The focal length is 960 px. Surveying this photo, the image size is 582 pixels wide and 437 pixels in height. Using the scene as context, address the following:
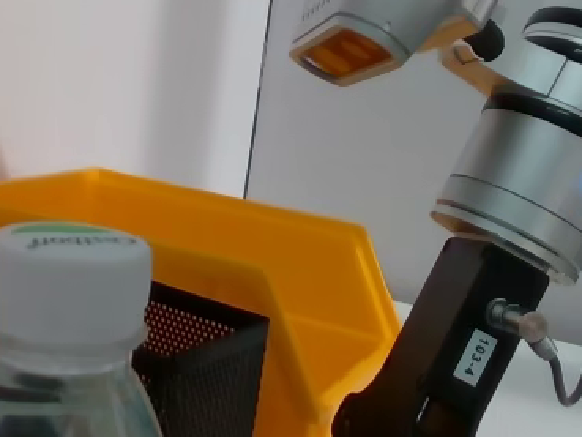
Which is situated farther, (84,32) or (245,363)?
(84,32)

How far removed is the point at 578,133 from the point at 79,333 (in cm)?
20.0

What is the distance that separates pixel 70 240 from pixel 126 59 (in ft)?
1.638

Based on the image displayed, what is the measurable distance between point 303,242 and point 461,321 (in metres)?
0.234

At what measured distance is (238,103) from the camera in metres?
0.845

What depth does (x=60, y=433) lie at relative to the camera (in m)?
0.189

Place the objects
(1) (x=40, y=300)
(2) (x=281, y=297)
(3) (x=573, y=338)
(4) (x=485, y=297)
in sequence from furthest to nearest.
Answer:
(3) (x=573, y=338) → (2) (x=281, y=297) → (4) (x=485, y=297) → (1) (x=40, y=300)

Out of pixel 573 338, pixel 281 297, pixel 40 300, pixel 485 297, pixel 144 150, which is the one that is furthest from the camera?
pixel 573 338

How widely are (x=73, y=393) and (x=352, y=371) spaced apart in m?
0.308

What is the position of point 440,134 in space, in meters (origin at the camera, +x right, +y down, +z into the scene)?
(0.131, -0.074, 0.839)

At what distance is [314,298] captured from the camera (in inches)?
21.80

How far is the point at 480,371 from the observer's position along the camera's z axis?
32.7 cm

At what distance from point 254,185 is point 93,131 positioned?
0.262 meters

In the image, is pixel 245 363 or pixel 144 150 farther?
pixel 144 150

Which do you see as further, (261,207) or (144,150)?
(144,150)

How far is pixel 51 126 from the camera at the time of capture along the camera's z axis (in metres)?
0.613

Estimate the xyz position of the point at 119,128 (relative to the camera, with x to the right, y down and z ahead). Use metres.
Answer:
(-0.121, -0.063, 0.683)

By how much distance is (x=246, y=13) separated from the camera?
82.2 cm

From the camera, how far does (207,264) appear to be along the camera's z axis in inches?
16.78

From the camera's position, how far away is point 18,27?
562 millimetres

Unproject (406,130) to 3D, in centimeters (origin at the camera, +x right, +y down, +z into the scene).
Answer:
(10.2, -7.8, 84.7)

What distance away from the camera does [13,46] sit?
56.2 centimetres

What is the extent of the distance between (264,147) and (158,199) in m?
0.313
